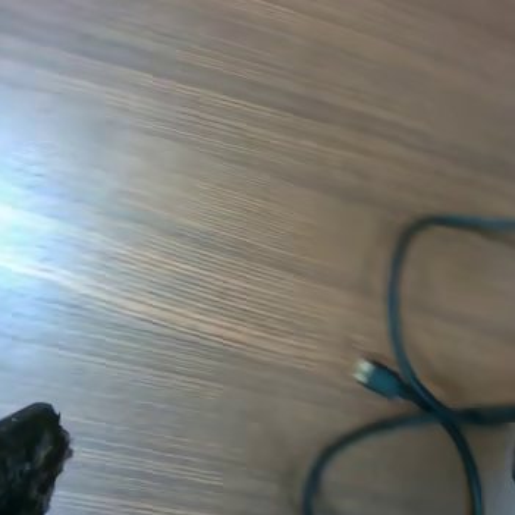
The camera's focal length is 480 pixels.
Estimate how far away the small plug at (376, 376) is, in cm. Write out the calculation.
True size: about 3.4 cm
Endpoints: (357, 367), (408, 392)
Size in pixels = sqrt((408 - 357)^2 + (392 - 367)^2) = 57 px
Depth = focal length * true size / size in pixels = 480 * 3.4 / 57 = 28.6 cm
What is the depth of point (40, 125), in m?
0.255
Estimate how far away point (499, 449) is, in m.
0.283
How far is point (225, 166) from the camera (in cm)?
27.2
